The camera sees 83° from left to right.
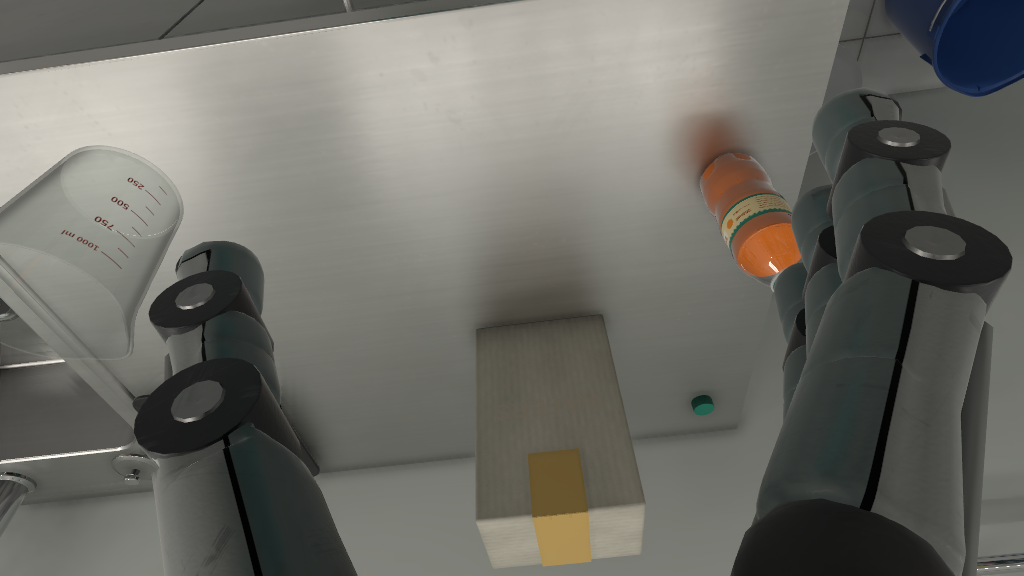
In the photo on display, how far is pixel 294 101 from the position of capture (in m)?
0.471

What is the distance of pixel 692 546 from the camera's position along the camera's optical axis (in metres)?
0.725

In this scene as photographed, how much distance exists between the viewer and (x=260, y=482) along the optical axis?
2.82 inches

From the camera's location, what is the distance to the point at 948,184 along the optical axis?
1181mm

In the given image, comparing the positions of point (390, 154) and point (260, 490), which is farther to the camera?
point (390, 154)

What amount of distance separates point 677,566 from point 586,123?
549 millimetres

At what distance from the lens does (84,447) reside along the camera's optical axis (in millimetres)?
802

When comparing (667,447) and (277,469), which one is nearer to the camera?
(277,469)

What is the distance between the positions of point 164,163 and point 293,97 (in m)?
0.139

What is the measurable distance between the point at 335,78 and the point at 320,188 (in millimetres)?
108

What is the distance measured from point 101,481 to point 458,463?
1.728ft

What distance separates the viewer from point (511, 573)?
72.7 cm

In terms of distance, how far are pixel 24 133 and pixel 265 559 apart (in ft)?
1.920

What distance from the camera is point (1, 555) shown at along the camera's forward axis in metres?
0.830

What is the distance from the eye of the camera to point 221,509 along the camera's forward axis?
6.8 centimetres

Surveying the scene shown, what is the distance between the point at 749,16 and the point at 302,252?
451mm

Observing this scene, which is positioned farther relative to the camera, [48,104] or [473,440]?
[473,440]

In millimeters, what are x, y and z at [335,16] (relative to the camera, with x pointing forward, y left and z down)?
(450, 138, -213)

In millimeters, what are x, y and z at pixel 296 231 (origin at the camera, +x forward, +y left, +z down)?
(560, 210, -55)

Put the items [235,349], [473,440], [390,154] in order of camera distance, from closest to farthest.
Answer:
[235,349], [390,154], [473,440]

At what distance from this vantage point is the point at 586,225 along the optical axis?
0.572 meters

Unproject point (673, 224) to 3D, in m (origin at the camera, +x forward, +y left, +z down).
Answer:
(0.576, -0.162, -0.064)

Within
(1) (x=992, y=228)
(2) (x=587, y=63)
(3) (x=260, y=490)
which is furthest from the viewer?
(1) (x=992, y=228)
